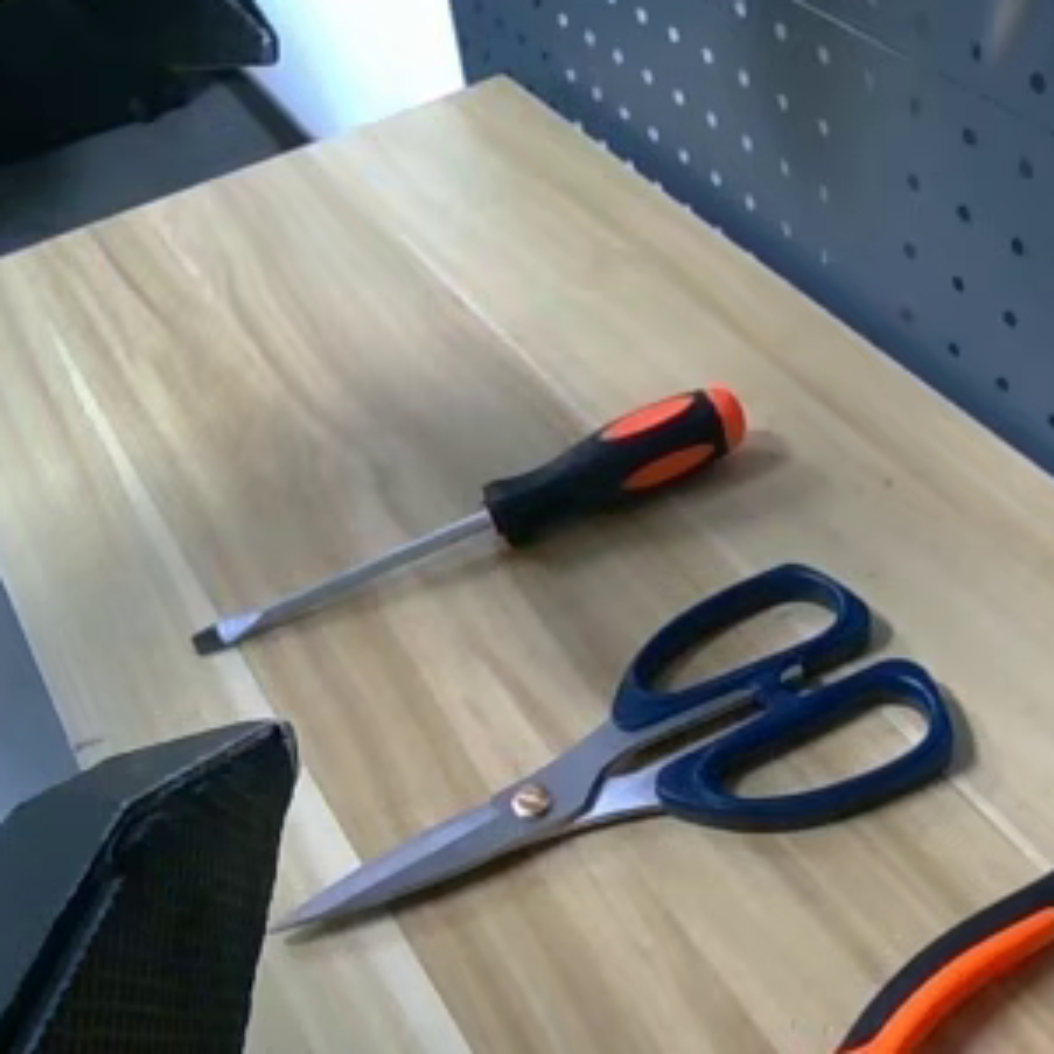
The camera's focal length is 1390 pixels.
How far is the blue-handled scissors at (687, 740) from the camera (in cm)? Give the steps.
Actual size ~ 15.6 cm
Edge pixels: (335, 882), (895, 658)
Size in pixels = sqrt((895 - 335)**2 + (882 - 658)**2) = 603 px
Depth = focal length * actual size / size in pixels = 1390 * 15.6 / 603 = 36.0 cm
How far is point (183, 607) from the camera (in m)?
0.419
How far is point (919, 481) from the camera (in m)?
0.424
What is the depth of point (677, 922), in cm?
32.6
